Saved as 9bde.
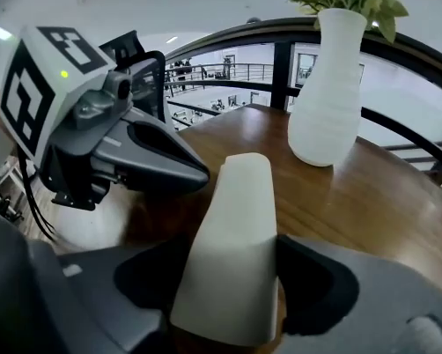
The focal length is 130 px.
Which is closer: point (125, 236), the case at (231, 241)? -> The case at (231, 241).
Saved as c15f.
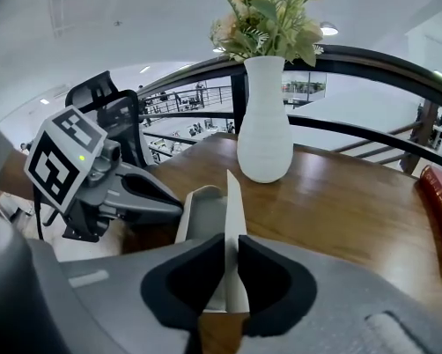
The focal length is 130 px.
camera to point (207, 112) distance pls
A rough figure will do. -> Approximately 0.62m.
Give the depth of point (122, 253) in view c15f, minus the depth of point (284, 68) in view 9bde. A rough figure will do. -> -0.16m.
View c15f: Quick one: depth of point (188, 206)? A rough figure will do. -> Approximately 0.20m.
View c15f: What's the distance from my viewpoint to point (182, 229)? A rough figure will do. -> Approximately 0.17m.
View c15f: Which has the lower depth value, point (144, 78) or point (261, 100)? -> Point (261, 100).
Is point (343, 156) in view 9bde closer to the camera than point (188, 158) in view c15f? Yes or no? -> Yes.
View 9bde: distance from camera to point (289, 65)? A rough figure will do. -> Approximately 0.31m.
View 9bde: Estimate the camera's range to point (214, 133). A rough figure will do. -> Approximately 0.28m.
